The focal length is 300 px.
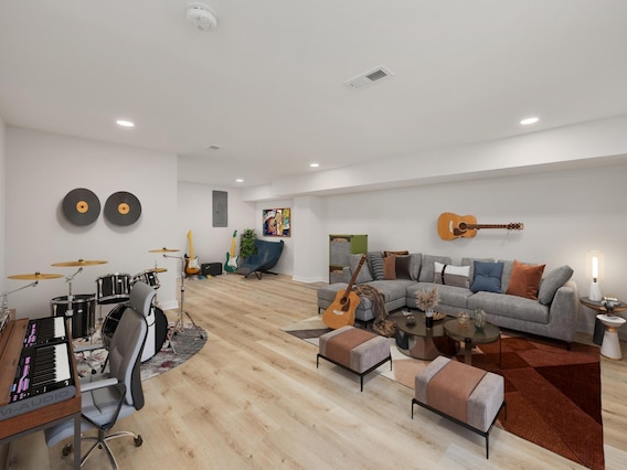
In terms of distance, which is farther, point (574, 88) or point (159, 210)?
point (159, 210)

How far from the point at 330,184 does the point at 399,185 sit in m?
1.39

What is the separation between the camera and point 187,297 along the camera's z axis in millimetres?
6078

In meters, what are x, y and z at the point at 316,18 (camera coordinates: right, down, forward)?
(0.02, -1.27, 1.76)

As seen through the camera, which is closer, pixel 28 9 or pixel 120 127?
pixel 28 9

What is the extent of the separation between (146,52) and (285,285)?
563 cm

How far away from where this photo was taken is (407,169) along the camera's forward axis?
16.1ft

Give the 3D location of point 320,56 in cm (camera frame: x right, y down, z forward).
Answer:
(6, -128, 215)

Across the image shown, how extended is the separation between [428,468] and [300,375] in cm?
139

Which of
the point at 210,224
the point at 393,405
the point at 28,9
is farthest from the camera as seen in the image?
the point at 210,224

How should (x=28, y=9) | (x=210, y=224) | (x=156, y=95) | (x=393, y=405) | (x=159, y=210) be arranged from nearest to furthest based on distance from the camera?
(x=28, y=9), (x=393, y=405), (x=156, y=95), (x=159, y=210), (x=210, y=224)

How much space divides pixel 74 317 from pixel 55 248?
4.28 ft

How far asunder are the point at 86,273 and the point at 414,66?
15.9 ft

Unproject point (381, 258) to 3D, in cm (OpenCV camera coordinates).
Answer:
(127, 44, 549)

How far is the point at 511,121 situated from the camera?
11.0ft

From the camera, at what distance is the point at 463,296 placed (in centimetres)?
416

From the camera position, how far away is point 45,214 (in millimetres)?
4094

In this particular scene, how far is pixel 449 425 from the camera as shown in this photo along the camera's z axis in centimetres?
213

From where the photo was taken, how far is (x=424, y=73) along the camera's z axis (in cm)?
234

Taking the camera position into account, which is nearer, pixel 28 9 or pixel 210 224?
pixel 28 9

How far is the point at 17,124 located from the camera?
3.80m

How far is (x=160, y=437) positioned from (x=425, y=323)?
8.57 feet

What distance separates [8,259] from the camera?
3864 mm
